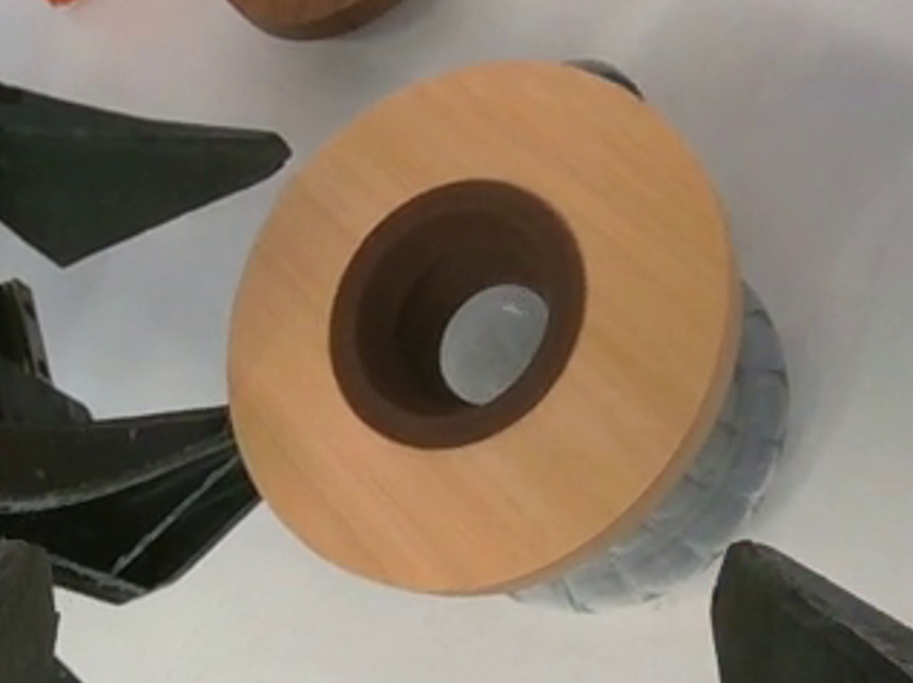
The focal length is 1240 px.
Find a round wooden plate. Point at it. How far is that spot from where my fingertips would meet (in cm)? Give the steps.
Where the fingertips would meet: at (385, 568), depth ≈ 14.9 cm
Round wooden plate: at (509, 176), depth ≈ 27.0 cm
Ahead = object depth − fingertip depth = 27.0 − 14.9 = 12.1 cm
Right of the fingertips ≈ 2.6 cm
Down from the fingertips ≈ -7.2 cm
Distance = √(ahead² + right² + down²) = √(12.1² + 2.6² + (-7.2)²) = 14.3 cm
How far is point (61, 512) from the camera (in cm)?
29.5
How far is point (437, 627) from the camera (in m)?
0.372
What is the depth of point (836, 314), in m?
0.336
